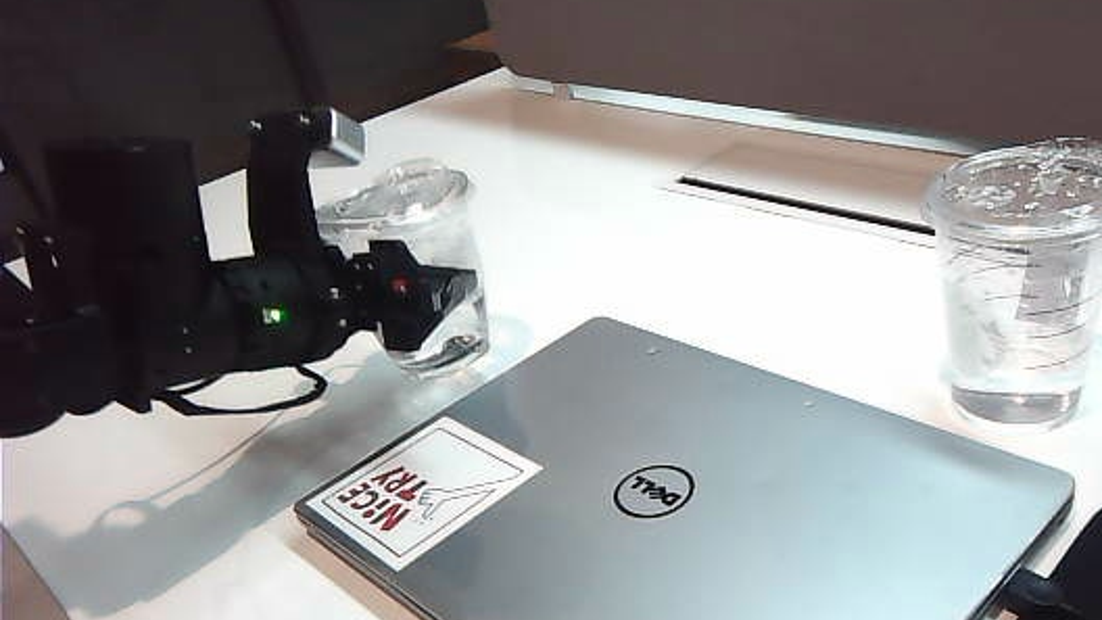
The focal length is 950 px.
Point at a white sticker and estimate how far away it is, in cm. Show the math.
Pixel: (418, 497)
Edge pixels: (350, 537), (491, 440)
Size in the image = sqrt((491 - 350)**2 + (537 - 440)**2) = 171 px
Actual size ~ 8.9 cm
Depth = focal length * actual size / size in the image = 950 * 8.9 / 171 = 49.4 cm
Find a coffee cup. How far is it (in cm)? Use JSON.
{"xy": [443, 232], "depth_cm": 54.2}
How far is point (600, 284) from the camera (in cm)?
70.7
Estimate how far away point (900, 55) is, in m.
0.79
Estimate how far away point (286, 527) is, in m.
0.52
